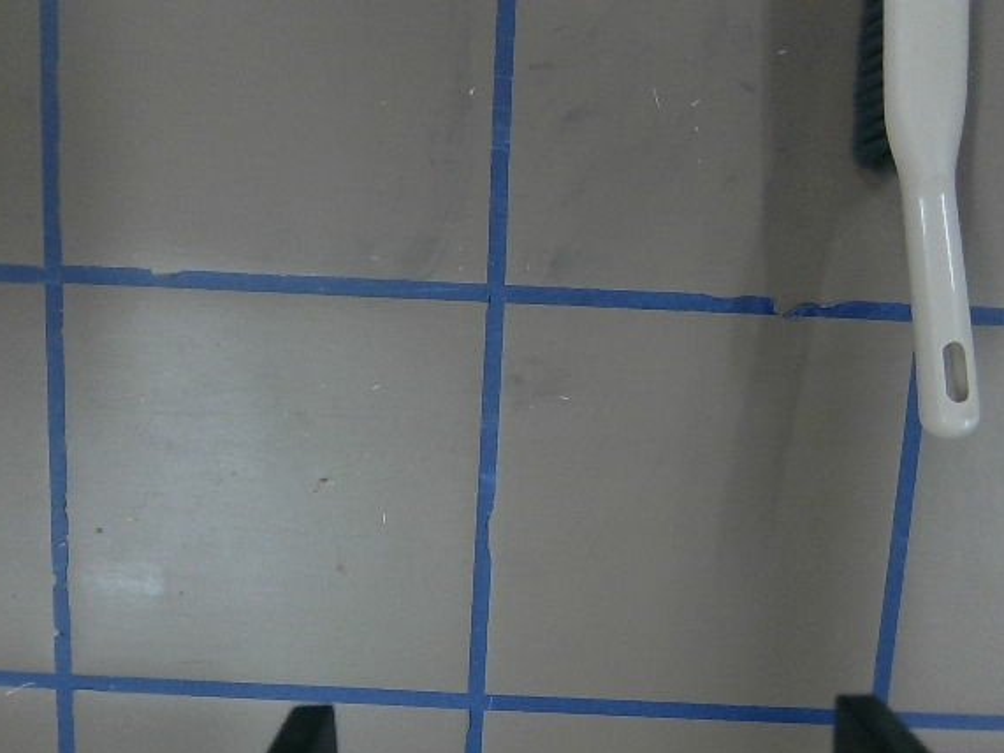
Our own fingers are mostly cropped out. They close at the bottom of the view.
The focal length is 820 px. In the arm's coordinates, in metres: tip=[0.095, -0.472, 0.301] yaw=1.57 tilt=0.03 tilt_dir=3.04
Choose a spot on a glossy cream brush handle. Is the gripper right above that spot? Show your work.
Glossy cream brush handle: pixel (923, 30)
Going straight down, the gripper lands at: (543, 486)
Offset right in the picture ≈ 0.178 m
Offset up in the picture ≈ 0.218 m
Picture right, in the arm's axes = (cos(yaw), sin(yaw)) = (cos(1.57), sin(1.57)) = (0.001, 1.000)
Picture up, in the arm's axes = (-sin(yaw), cos(yaw)) = (-1.000, 0.001)
Move = offset right × picture right + offset up × picture up = 0.178 × (0.001, 1.000) + 0.218 × (-1.000, 0.001) = (-0.218, 0.178) m
New position = tip + move = (0.095, -0.472) + (-0.218, 0.178) = (-0.123, -0.294) m
Length of the move = √((-0.218)² + 0.178²) = 0.281 m
Lined up (within 0.02 m)? 0.281 ≥ 0.02, so no
